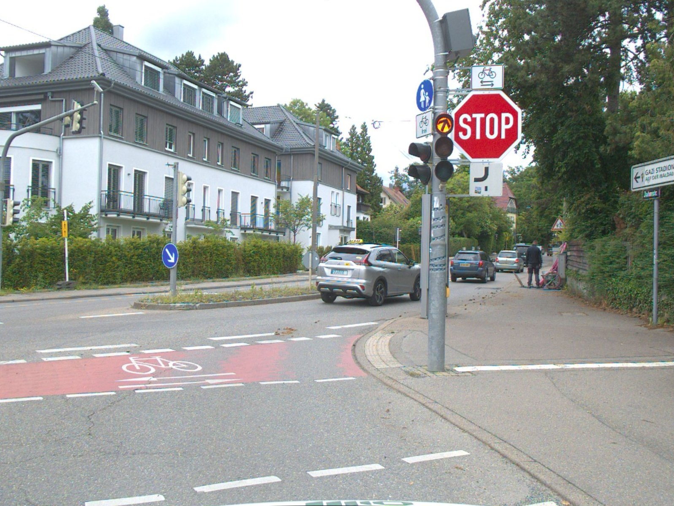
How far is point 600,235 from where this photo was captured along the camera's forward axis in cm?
1917

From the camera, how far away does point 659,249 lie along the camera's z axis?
14.4m

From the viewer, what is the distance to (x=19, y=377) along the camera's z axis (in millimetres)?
7853

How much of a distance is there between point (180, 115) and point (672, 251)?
107 feet

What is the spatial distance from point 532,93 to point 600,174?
9.66 feet

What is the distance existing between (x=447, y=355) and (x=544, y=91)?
34.4 ft

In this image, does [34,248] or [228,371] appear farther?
[34,248]

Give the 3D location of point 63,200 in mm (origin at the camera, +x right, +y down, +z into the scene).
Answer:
(-14413, -2642, 35585)

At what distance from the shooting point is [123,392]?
23.5ft

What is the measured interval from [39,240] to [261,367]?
20519mm

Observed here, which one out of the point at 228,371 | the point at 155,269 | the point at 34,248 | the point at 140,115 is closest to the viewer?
the point at 228,371

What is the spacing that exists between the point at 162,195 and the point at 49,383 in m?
33.4

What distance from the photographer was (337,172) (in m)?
64.8

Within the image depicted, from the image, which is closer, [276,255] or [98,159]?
[98,159]

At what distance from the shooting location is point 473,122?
8945 millimetres

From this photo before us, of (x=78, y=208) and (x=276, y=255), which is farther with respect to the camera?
(x=276, y=255)

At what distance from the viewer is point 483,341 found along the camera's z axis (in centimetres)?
1165

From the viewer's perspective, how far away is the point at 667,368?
9.17 metres

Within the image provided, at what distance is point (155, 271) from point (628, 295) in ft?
68.3

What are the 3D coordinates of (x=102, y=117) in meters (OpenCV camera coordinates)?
(-12.17, -6.71, 35.13)

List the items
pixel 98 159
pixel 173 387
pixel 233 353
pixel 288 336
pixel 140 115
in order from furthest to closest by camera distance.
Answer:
pixel 140 115
pixel 98 159
pixel 288 336
pixel 233 353
pixel 173 387

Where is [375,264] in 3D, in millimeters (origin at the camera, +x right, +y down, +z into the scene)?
(1059, 298, 18657)

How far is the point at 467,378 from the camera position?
8.40 metres
